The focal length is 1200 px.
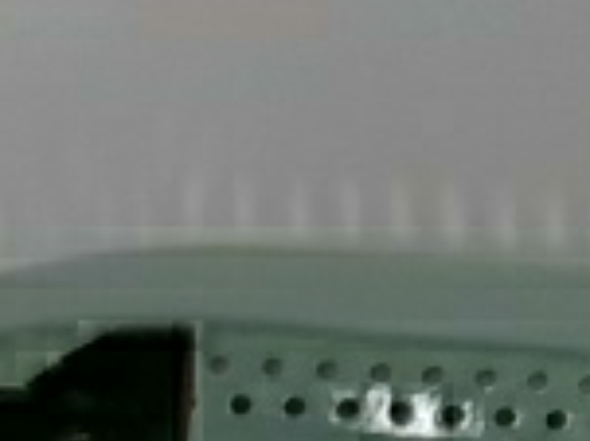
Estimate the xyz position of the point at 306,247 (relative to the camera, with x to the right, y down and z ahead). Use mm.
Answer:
(2, 4, 193)

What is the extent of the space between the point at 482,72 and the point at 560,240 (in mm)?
29

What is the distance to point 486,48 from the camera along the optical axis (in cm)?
18.8

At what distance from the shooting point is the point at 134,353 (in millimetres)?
138

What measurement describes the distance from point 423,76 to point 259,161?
2.9 centimetres

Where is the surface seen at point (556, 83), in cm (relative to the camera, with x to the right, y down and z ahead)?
(4.1, -2.1, 18.9)

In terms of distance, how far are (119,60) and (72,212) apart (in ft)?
0.083

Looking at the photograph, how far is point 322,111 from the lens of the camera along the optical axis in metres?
0.189

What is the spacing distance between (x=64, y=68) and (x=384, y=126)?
0.168 feet

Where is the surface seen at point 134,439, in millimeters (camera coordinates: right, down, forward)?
(-16, 21, 118)

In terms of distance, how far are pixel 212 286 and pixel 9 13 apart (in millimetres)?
54

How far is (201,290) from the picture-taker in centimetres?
19.3

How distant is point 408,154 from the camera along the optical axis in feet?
0.625

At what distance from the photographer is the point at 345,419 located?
19.5 centimetres

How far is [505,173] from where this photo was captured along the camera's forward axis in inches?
7.53

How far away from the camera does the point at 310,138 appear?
0.622ft

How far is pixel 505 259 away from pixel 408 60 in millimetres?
35

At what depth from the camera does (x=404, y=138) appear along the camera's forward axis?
19.0cm
